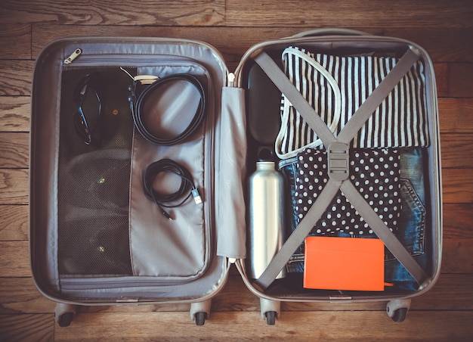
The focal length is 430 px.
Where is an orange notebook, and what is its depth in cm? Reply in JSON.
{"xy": [344, 263], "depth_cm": 78.2}
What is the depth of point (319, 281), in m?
0.783
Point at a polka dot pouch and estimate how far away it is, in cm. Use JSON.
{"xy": [363, 178], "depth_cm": 76.9}
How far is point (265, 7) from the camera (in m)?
0.913
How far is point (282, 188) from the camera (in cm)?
78.6
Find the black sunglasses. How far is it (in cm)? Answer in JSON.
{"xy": [88, 110], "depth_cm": 77.5}
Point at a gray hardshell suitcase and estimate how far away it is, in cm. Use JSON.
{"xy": [217, 157], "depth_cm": 80.5}
